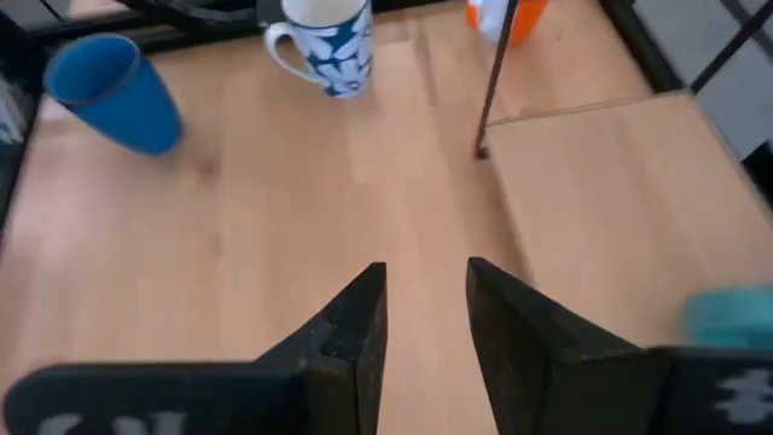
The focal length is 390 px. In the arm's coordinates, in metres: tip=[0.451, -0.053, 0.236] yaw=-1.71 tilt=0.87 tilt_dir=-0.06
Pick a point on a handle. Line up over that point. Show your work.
Handle: at (280, 29)
Where the gripper would land: (428, 384)
Gap right in the image ≈ -0.128 m
Gap up in the image ≈ 0.311 m
Image right, in the arm's axes = (cos(yaw), sin(yaw)) = (cos(-1.71), sin(-1.71)) = (-0.139, -0.990)
Image up, in the arm's axes = (-sin(yaw), cos(yaw)) = (0.990, -0.139)
Move = gap right * image right + gap up * image up = -0.128 * (-0.139, -0.990) + 0.311 * (0.990, -0.139) = (0.326, 0.083) m
Goal = tip + move = (0.451, -0.053) + (0.326, 0.083) = (0.777, 0.030) m
Length of the move = sqrt(0.326^2 + 0.083^2) = 0.336 m
Lined up to begin with (within 0.02 m)? 0.336 >= 0.02, so no
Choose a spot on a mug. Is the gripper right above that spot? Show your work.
Mug: at (329, 24)
Where the gripper would land: (428, 384)
Gap right in the image ≈ -0.076 m
Gap up in the image ≈ 0.293 m
Image right, in the arm's axes = (cos(yaw), sin(yaw)) = (cos(-1.71), sin(-1.71)) = (-0.139, -0.990)
Image up, in the arm's axes = (-sin(yaw), cos(yaw)) = (0.990, -0.139)
Move = gap right * image right + gap up * image up = -0.076 * (-0.139, -0.990) + 0.293 * (0.990, -0.139) = (0.301, 0.035) m
Goal = tip + move = (0.451, -0.053) + (0.301, 0.035) = (0.752, -0.018) m
Length of the move = sqrt(0.301^2 + 0.035^2) = 0.303 m
Lined up (within 0.02 m)? 0.303 >= 0.02, so no
